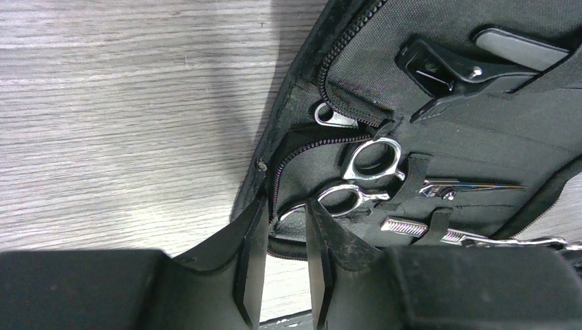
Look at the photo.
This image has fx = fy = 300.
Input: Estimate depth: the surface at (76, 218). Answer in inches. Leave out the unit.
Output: 5.1
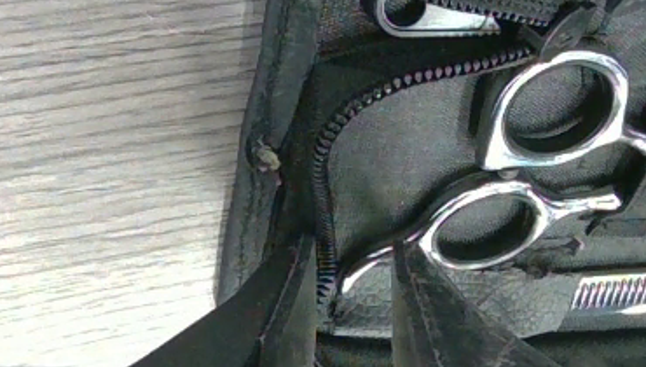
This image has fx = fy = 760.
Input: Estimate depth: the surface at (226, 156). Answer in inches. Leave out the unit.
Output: 5.4
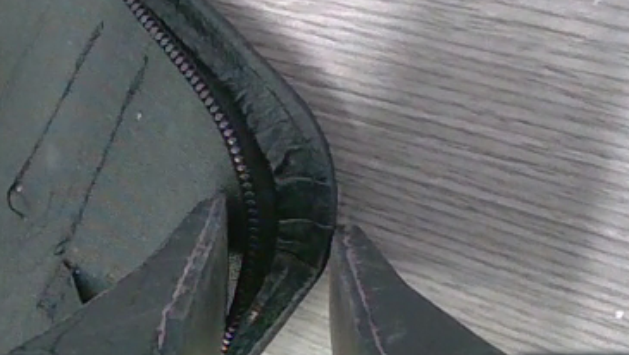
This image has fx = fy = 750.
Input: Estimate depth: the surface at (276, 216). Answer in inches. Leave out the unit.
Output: 5.9
